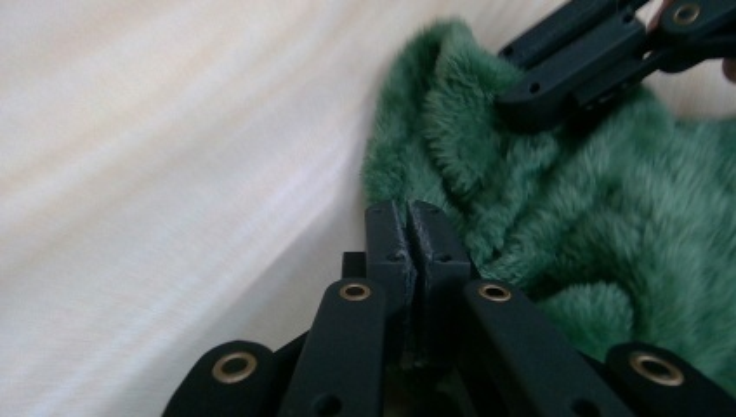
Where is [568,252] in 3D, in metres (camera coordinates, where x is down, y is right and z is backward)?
(0.012, 0.054, -0.101)

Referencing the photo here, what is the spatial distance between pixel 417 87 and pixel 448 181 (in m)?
0.041

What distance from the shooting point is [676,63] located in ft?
0.331

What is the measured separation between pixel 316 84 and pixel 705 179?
13.1 centimetres

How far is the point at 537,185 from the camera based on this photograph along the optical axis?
119mm

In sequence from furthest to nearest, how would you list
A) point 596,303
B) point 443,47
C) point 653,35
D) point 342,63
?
point 342,63 → point 443,47 → point 653,35 → point 596,303

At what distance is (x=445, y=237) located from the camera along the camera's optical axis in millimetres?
84

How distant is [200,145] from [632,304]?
5.18 inches

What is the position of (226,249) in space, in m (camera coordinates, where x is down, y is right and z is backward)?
(0.012, -0.043, -0.116)

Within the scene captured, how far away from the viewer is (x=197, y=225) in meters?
0.117

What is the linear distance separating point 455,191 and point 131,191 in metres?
0.100

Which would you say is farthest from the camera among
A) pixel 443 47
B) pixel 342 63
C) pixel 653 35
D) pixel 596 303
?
pixel 342 63

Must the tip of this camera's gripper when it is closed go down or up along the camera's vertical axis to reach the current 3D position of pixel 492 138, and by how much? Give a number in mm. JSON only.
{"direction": "up", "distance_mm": 31}

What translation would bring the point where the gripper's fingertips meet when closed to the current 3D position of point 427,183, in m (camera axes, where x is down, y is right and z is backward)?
(-0.015, 0.009, -0.005)

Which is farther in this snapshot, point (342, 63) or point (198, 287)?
point (342, 63)

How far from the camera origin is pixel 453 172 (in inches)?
4.69

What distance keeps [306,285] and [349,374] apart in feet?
0.219

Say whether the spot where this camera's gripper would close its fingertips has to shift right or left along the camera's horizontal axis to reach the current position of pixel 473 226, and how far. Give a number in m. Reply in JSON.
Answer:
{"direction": "right", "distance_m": 0.018}

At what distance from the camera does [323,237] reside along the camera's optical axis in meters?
0.125

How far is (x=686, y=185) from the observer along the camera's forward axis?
10.2 centimetres

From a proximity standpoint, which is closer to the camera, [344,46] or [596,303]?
[596,303]

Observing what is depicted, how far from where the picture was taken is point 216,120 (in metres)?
0.134

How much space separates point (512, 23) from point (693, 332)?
179 millimetres

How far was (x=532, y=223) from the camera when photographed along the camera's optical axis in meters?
0.111

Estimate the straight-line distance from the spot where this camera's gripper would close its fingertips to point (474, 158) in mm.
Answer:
38

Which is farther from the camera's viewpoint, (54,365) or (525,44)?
(525,44)

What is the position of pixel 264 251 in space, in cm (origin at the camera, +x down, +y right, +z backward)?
(1.3, -3.2, -11.8)
